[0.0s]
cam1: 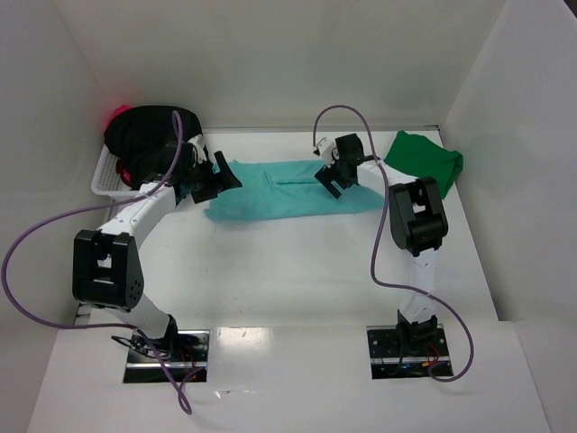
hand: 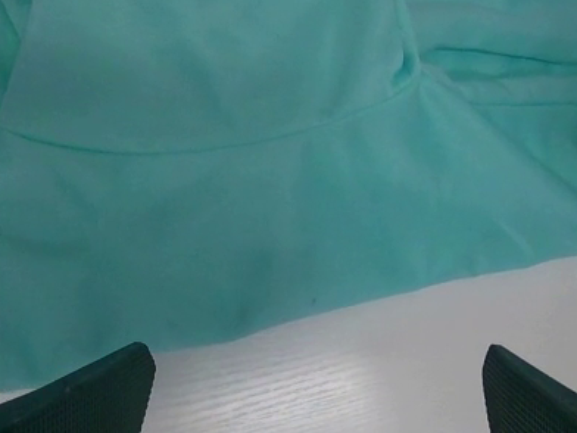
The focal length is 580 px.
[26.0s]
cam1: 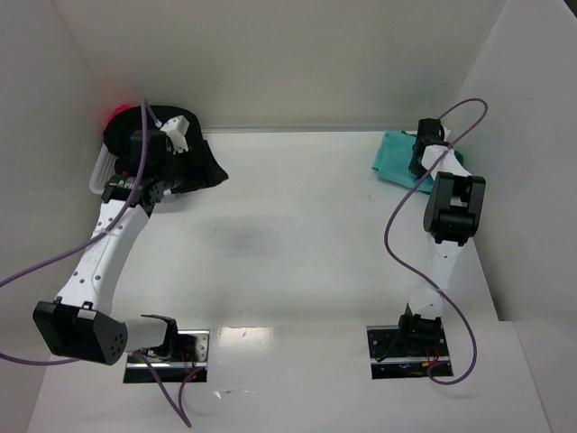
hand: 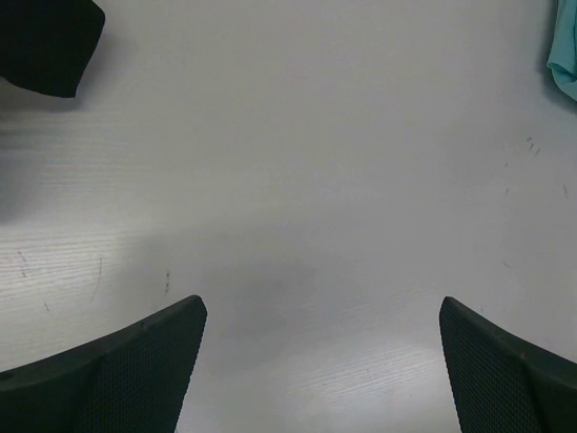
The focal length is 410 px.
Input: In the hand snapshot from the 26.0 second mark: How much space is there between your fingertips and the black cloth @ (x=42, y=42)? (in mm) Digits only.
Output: 273
